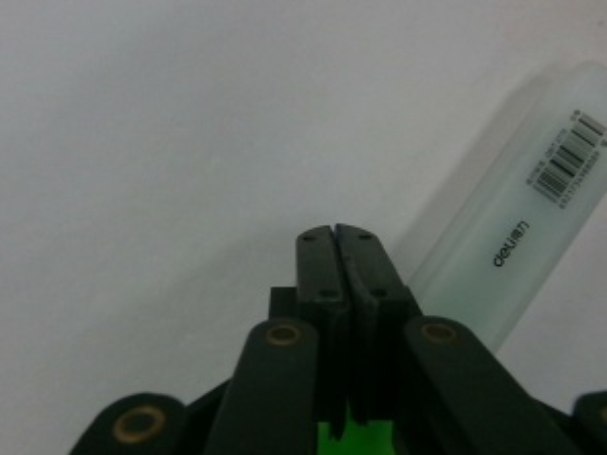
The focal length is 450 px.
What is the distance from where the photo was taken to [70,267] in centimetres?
11.6

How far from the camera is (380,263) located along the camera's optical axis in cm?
8.4

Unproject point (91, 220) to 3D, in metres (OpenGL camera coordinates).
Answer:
(-0.057, 0.002, -0.119)

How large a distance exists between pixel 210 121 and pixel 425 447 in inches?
3.78

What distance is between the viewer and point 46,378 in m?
0.111

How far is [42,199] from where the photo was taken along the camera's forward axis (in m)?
0.120

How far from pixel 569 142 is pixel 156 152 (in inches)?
4.17

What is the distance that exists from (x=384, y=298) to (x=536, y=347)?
6.2cm

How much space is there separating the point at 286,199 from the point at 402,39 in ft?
0.189

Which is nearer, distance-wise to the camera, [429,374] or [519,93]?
[429,374]

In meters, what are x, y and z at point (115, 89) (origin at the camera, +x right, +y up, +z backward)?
(-0.053, 0.039, -0.126)

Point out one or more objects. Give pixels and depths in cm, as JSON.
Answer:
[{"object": "case", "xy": [521, 220], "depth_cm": 10.8}]

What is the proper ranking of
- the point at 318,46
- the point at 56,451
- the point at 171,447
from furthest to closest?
the point at 318,46 > the point at 56,451 > the point at 171,447

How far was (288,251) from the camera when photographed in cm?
11.7

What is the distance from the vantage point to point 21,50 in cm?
12.9

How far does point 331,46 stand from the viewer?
12.8 cm

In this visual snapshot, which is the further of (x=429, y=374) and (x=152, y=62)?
(x=152, y=62)

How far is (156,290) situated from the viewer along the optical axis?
0.377 feet
